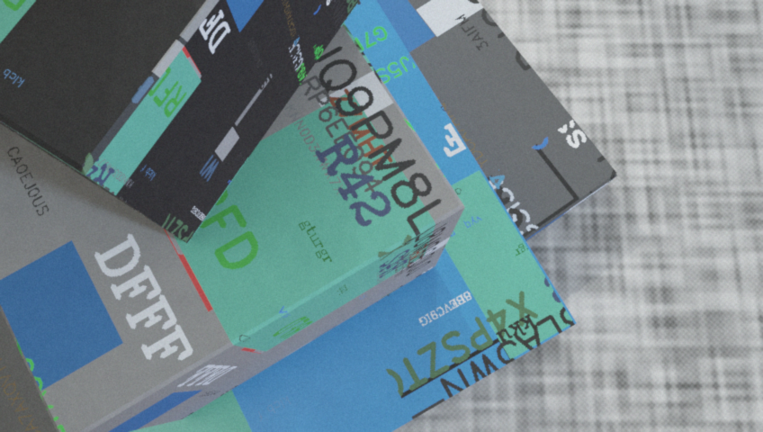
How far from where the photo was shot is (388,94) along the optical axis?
0.469 ft

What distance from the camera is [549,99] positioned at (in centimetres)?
25.4

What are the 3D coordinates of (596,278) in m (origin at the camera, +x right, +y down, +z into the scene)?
(0.083, 0.024, 0.252)

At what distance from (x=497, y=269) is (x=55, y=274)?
132mm

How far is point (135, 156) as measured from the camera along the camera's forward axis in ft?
0.317

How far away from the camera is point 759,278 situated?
0.252 meters

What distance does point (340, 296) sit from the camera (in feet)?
0.504

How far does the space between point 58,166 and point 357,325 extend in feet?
0.340

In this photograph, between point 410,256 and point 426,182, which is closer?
point 426,182

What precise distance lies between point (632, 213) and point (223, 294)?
0.183 m

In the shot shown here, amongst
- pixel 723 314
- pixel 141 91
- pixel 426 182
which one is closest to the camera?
pixel 141 91

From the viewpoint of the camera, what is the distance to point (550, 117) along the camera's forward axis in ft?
0.829

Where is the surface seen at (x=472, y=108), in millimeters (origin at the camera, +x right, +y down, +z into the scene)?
(36, -42, 254)

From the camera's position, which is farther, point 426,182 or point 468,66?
point 468,66

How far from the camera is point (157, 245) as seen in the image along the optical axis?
135 millimetres

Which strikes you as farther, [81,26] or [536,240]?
[536,240]

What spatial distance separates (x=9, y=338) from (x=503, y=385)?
0.179 meters

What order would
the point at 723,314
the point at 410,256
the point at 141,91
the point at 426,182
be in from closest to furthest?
the point at 141,91 → the point at 426,182 → the point at 410,256 → the point at 723,314

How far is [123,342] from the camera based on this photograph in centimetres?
13.0

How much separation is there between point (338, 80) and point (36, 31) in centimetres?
6.5

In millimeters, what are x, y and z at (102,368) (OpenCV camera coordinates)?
(-55, 30, 129)

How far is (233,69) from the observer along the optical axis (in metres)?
0.110

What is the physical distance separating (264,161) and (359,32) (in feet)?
0.361
